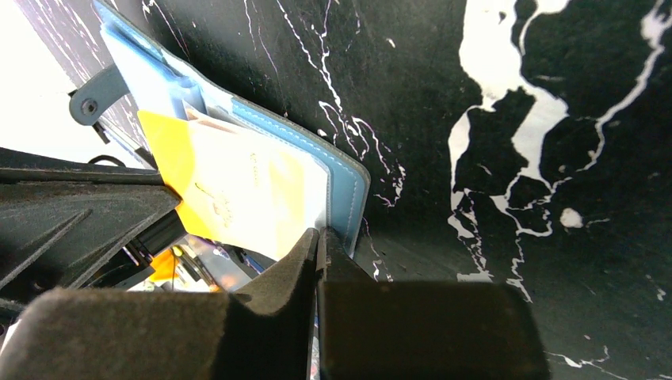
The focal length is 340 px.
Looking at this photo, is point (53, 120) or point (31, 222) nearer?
point (31, 222)

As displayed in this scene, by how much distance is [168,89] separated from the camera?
136 mm

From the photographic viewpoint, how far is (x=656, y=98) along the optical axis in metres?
0.047

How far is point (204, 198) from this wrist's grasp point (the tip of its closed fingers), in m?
0.058

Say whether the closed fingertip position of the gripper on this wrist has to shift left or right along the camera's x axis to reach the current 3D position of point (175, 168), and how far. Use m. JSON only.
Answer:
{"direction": "left", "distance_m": 0.064}

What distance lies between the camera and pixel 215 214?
16.9cm

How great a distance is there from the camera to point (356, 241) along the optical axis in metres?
0.141

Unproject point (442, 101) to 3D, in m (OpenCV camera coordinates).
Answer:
(0.022, -0.019, 0.073)

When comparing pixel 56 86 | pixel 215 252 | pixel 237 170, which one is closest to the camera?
pixel 237 170

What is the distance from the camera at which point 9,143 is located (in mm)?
508

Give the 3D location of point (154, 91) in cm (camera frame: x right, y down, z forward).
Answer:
(-7.7, -4.3, 14.4)

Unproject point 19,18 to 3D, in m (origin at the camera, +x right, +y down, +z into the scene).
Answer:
(-0.401, -0.222, 0.432)

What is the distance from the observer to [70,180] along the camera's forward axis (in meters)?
0.147

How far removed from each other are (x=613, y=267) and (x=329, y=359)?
6.7 cm

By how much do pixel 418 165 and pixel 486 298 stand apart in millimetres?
60

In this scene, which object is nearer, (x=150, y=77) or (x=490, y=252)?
(x=490, y=252)

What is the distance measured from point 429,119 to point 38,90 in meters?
0.640

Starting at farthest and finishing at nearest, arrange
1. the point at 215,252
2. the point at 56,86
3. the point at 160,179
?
1. the point at 56,86
2. the point at 215,252
3. the point at 160,179

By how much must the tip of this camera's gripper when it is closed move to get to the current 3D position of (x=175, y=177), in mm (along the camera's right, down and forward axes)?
(-66, -25, 8)

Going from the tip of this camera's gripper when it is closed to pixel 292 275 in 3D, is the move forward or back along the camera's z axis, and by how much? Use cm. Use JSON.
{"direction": "back", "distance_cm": 6.1}

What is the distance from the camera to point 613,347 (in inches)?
3.13

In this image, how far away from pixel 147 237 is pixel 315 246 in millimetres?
290

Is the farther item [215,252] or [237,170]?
[215,252]

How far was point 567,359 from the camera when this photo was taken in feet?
0.307

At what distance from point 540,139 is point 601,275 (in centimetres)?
3.3

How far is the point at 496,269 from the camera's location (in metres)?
0.092

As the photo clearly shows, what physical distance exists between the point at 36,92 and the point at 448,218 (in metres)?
0.642
